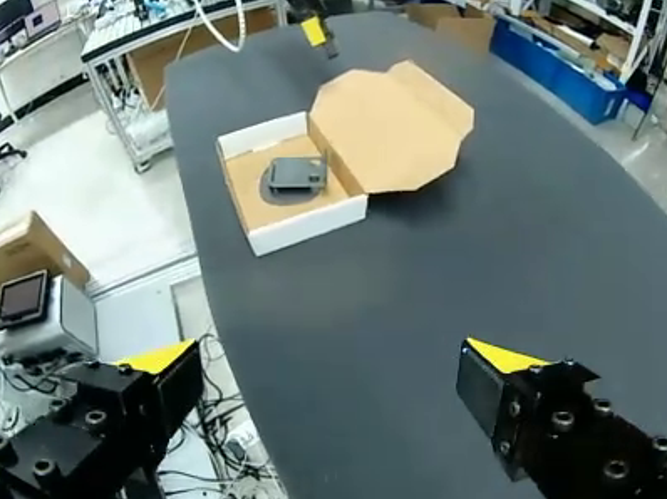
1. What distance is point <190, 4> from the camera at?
About 1209 mm from the camera.
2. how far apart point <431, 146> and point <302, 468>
Straight line: 401 mm.
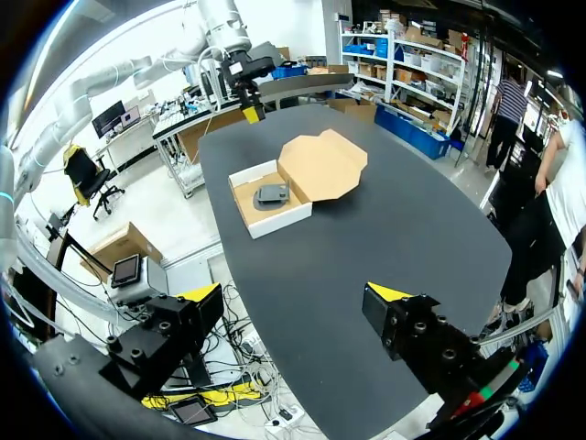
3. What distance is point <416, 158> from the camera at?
About 572 mm from the camera.
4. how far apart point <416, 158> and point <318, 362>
Straight line: 685 mm.
